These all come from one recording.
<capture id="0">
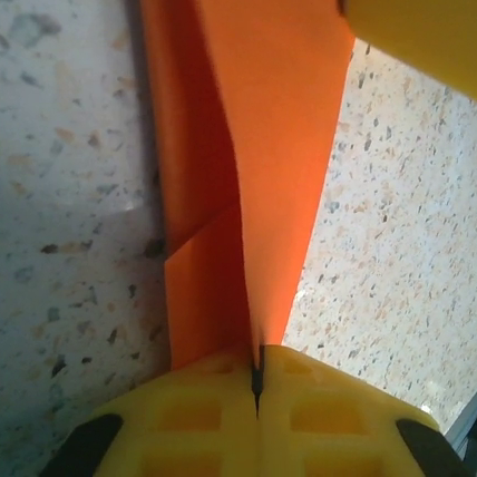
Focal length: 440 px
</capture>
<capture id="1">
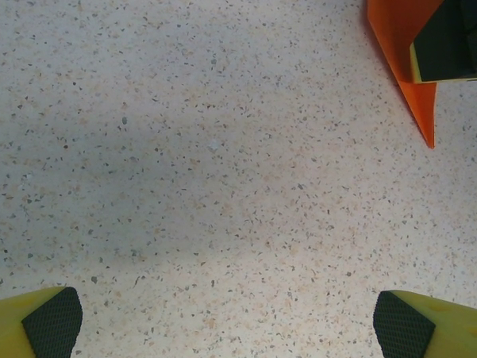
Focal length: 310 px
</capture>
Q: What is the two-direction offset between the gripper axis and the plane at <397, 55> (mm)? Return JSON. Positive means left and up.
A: {"left_mm": -157, "up_mm": 55}
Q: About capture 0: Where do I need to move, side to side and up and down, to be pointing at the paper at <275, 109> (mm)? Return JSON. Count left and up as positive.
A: {"left_mm": -3, "up_mm": 53}
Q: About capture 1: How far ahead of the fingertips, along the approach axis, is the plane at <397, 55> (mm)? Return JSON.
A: {"estimate_mm": 246}
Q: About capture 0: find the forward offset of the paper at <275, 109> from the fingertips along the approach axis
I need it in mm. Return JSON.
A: {"estimate_mm": 10}
